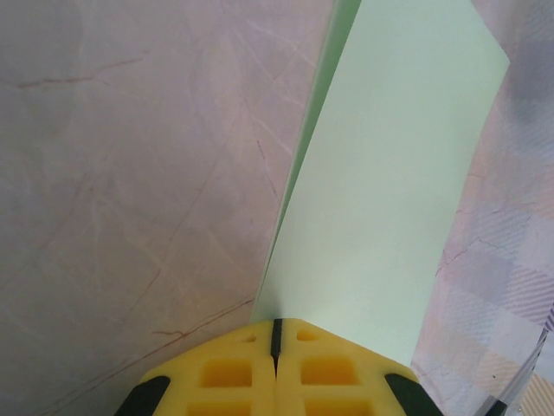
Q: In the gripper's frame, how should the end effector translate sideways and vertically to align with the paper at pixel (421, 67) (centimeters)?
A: right 4.3 cm; up 6.6 cm
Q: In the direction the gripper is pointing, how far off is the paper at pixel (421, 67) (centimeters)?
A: 3.9 cm
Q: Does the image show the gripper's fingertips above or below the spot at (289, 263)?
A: below
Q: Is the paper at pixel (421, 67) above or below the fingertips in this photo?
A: above
